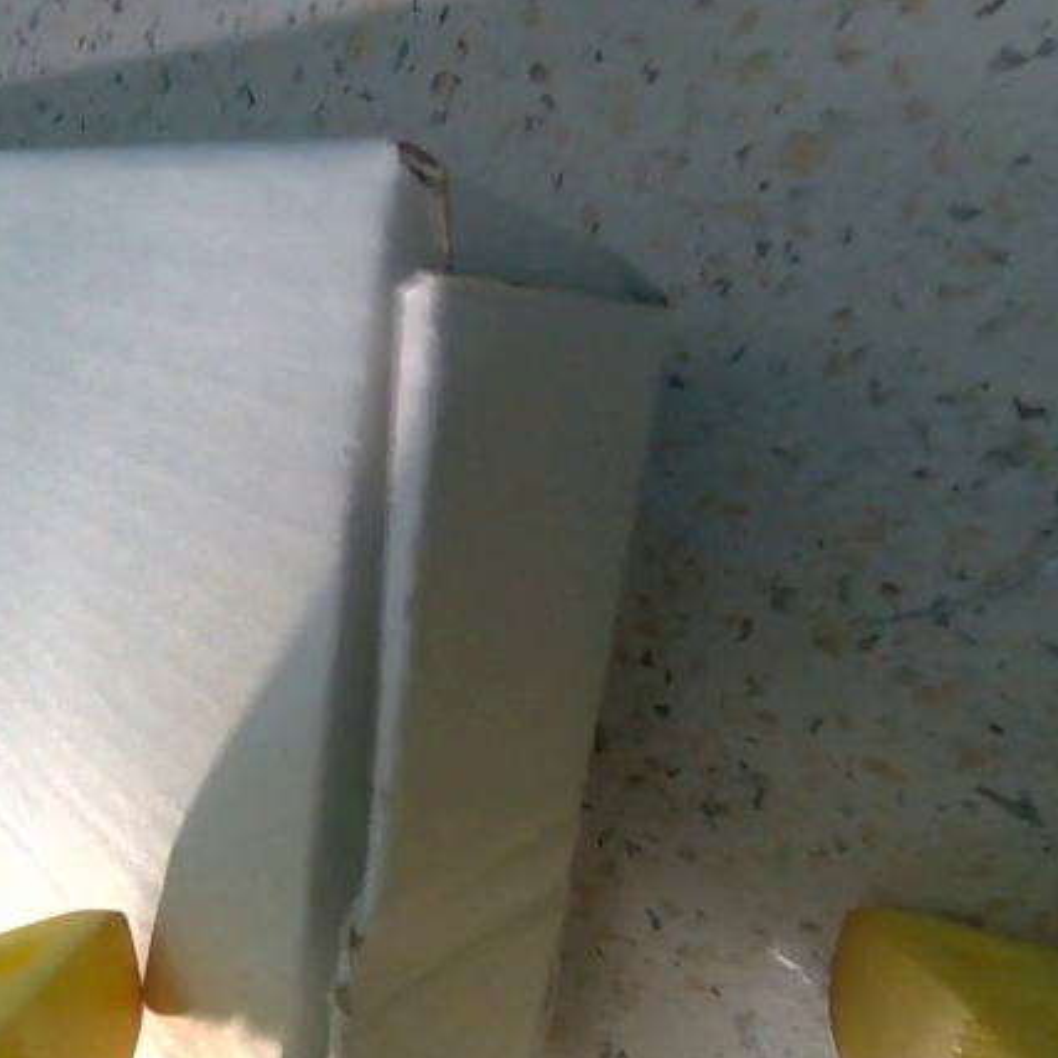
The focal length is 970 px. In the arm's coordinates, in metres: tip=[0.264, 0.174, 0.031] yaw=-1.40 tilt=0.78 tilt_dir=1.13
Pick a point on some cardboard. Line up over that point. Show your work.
Cardboard: pixel (78, 390)
Spot straight below the gripper: (483, 959)
Gap right in the image ≈ -0.035 m
Gap up in the image ≈ 0.056 m
Image right, in the arm's axes = (cos(yaw), sin(yaw)) = (cos(-1.40), sin(-1.40)) = (0.170, -0.985)
Image up, in the arm's axes = (-sin(yaw), cos(yaw)) = (0.985, 0.170)
Move = gap right × image right + gap up × image up = -0.035 × (0.170, -0.985) + 0.056 × (0.985, 0.170) = (0.049, 0.044) m
New position = tip + move = (0.264, 0.174) + (0.049, 0.044) = (0.313, 0.218) m
Length of the move = √(0.049² + 0.044²) = 0.066 m
Lined up before moving (within 0.02 m)? 0.066 ≥ 0.02, so no
